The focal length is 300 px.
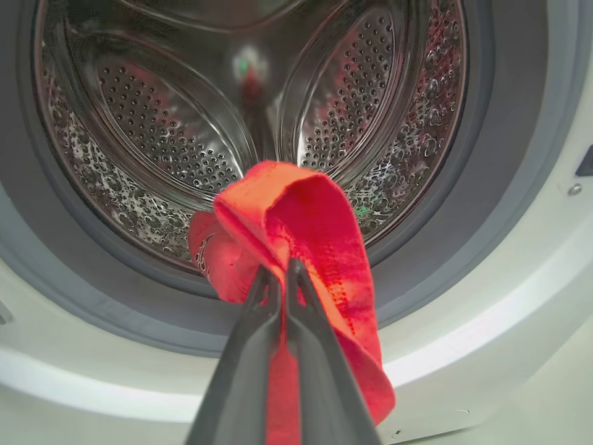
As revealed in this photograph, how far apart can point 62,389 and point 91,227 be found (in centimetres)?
12.8

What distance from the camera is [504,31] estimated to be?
0.509 feet

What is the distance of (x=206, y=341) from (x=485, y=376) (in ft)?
0.962

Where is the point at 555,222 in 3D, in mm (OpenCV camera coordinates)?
(186, 0, 217)

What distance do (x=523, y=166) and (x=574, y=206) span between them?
68 mm

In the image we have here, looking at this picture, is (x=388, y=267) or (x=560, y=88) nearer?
(x=560, y=88)

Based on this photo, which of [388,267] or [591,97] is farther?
[388,267]

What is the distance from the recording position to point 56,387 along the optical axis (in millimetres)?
213

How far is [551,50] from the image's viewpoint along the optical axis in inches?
5.56

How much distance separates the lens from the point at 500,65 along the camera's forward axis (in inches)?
6.56

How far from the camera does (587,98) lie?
0.164 meters

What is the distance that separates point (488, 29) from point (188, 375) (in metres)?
0.322

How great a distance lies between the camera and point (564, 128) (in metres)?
0.175

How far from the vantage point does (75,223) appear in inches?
8.01

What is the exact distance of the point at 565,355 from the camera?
659 millimetres

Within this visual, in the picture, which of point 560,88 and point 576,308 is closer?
point 560,88

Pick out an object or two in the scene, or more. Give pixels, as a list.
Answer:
- steel drum (188, 123)

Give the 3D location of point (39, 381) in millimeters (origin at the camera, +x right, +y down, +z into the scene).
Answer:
(-192, 118, 208)
